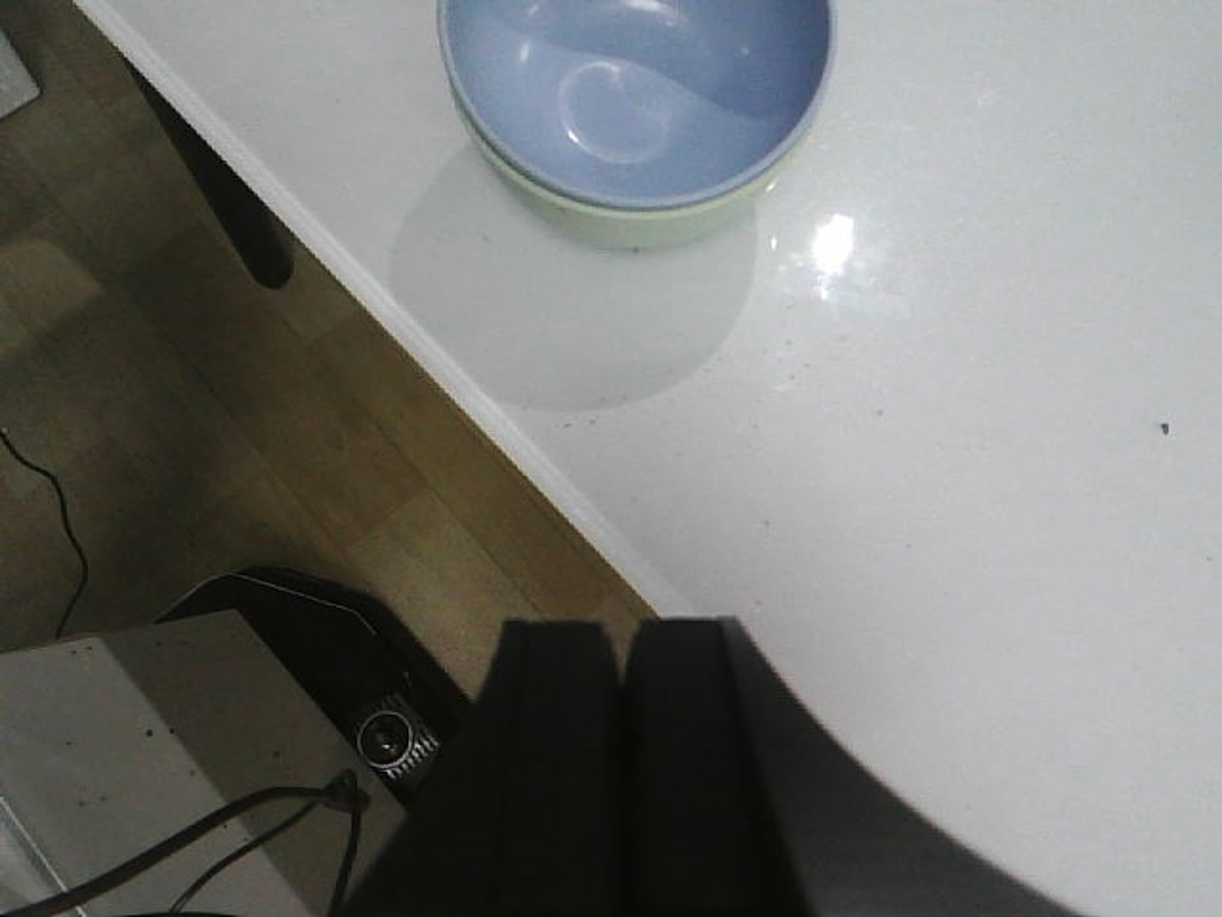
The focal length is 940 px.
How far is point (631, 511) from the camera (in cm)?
33.8
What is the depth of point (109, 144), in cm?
131.7
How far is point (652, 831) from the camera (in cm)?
8.0
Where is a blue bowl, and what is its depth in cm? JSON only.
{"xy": [625, 104], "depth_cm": 37.4}
